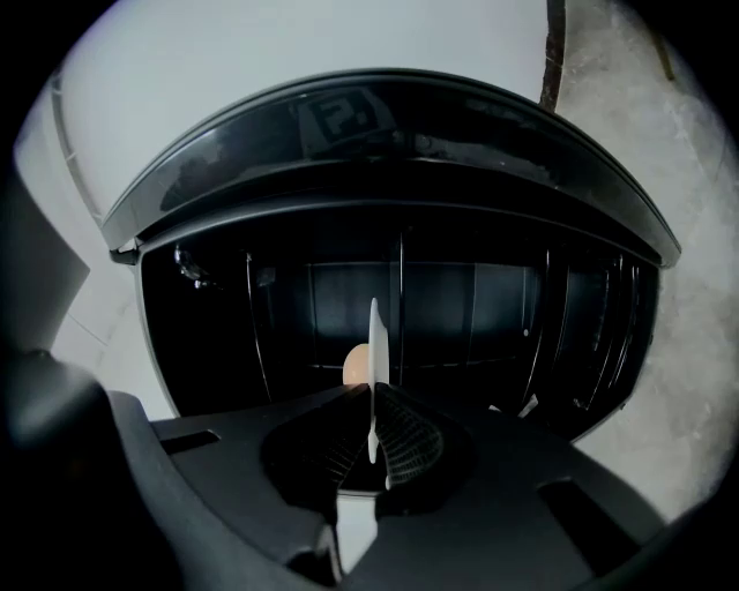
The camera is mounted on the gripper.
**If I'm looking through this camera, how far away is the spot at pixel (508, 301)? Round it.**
Around 42 cm

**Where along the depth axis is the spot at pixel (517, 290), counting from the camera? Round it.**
Around 41 cm

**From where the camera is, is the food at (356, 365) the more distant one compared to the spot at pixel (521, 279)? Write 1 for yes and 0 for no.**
0

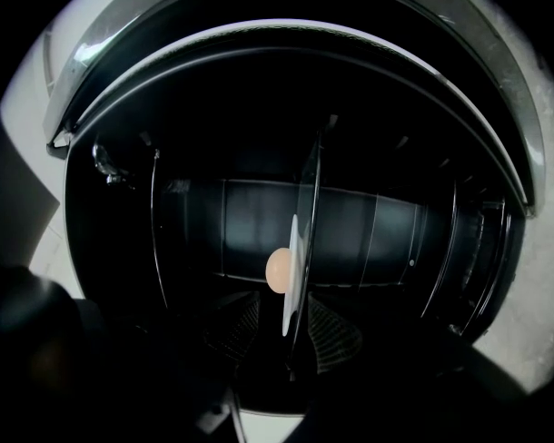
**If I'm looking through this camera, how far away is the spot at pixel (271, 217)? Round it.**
Around 36 cm

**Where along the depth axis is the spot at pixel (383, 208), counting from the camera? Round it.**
Around 33 cm

